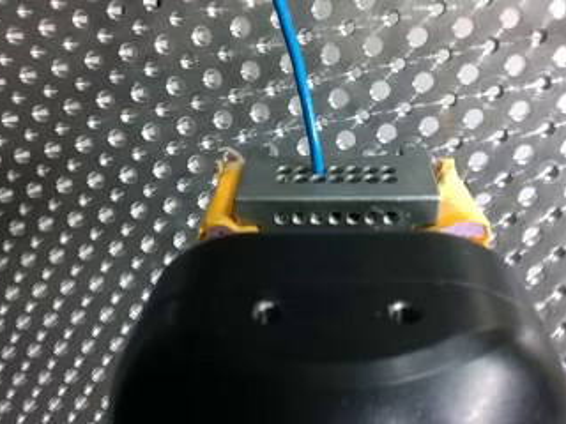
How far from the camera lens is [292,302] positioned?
7.6 centimetres

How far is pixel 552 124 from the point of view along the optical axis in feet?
0.762

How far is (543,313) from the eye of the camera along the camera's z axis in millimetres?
258

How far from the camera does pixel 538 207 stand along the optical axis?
24.3 cm

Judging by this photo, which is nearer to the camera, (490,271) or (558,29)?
(490,271)

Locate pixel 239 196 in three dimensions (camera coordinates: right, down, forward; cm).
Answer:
(-0.9, -0.3, 11.3)

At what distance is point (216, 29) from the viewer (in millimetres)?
258

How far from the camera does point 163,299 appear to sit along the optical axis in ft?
0.270

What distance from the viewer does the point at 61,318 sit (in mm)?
333

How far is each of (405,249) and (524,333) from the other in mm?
22

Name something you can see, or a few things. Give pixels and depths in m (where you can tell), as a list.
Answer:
- grey connector [335, 188]: 0.114 m
- blue cable [301, 83]

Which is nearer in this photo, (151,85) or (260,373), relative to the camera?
(260,373)

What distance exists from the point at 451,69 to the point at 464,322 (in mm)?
191

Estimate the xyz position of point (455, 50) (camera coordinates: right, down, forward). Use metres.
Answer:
(0.077, -0.072, 0.233)

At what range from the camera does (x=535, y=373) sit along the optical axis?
2.72 inches

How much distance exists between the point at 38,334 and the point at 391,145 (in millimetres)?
248

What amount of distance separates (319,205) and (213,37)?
6.85 inches

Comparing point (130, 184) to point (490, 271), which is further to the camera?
point (130, 184)
